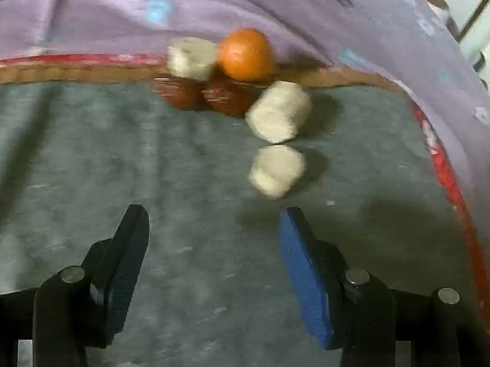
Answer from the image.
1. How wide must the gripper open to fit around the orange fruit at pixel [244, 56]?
about 3.3 cm
